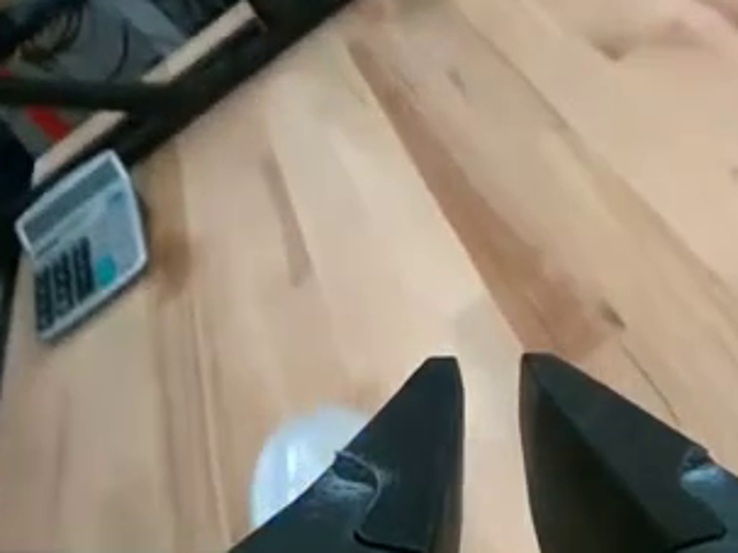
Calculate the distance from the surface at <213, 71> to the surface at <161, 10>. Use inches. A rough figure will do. roughly 64 in
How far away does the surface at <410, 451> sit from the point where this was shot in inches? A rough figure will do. roughly 3 in
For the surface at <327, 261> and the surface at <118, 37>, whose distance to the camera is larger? the surface at <118, 37>
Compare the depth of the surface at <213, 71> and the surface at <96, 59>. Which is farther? the surface at <96, 59>
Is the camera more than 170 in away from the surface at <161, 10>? no
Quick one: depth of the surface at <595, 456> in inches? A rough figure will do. roughly 3 in
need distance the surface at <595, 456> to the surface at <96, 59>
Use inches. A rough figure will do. roughly 97 in
